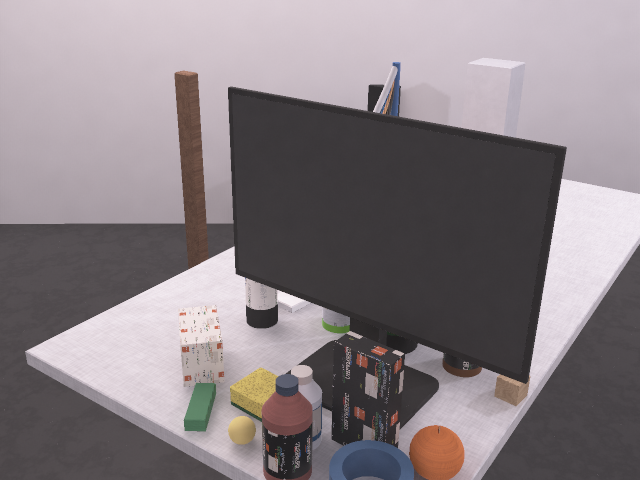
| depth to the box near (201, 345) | 42.9 in |
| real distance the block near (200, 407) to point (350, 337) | 10.5 in |
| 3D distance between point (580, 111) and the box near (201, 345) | 116.7 in |
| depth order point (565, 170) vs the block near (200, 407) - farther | point (565, 170) |
